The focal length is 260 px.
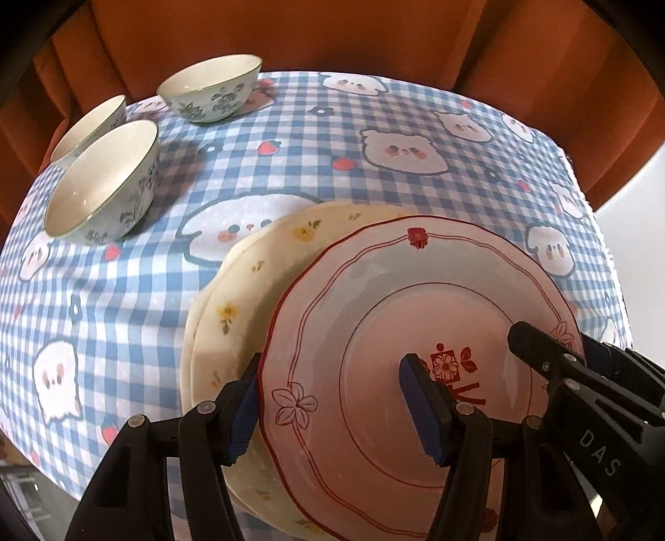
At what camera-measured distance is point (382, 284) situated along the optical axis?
0.131 metres

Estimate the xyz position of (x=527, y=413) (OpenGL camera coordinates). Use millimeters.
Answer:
(108, -69, -101)

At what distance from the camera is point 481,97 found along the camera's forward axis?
1.068 feet

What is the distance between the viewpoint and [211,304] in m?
0.123

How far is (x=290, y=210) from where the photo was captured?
20.0 centimetres

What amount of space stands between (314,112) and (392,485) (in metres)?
0.356

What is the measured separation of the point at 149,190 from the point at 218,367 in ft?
0.484

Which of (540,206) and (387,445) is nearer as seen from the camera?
(387,445)

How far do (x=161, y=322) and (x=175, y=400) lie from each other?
0.056 m

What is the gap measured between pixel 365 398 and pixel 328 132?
0.868ft

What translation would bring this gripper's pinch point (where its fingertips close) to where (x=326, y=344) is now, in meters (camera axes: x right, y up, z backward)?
(-0.003, 0.010, 0.016)

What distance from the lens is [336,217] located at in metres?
0.149

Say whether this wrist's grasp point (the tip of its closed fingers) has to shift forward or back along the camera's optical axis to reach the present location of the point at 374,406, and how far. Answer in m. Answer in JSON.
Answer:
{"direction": "back", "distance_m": 0.019}

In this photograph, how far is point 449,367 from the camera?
4.81 inches

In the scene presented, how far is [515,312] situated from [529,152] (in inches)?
16.50

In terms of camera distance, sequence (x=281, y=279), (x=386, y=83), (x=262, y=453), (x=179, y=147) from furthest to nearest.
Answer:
(x=386, y=83) → (x=179, y=147) → (x=281, y=279) → (x=262, y=453)

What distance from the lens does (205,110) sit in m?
0.193

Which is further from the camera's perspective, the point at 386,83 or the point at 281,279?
the point at 386,83

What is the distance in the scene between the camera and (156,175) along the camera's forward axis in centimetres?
15.1

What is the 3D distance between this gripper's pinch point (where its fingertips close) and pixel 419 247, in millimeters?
74

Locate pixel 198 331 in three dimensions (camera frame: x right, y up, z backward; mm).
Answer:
(-70, -21, -117)

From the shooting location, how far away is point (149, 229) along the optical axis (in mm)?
179

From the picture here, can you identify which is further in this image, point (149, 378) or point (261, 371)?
point (149, 378)

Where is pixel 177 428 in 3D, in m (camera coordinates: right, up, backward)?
(-0.053, -0.046, -0.065)

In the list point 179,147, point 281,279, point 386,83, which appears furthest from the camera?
point 386,83

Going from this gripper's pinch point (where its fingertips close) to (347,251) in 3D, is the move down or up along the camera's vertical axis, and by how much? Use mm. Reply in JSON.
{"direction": "up", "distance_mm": 54}

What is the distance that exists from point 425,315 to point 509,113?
538mm
